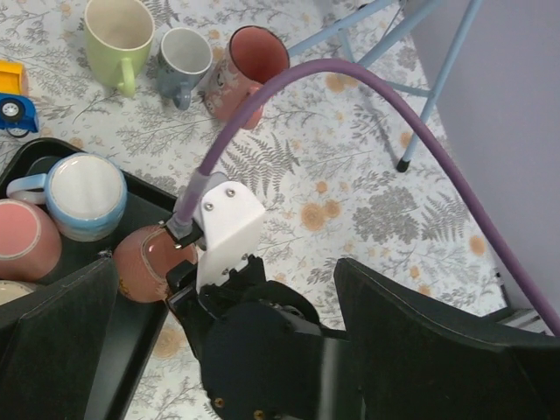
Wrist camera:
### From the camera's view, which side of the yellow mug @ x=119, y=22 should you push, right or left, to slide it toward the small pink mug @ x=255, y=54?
left

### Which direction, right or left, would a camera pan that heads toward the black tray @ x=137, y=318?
left

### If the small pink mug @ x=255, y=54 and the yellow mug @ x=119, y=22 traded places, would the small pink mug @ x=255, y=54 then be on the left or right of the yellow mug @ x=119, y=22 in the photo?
left

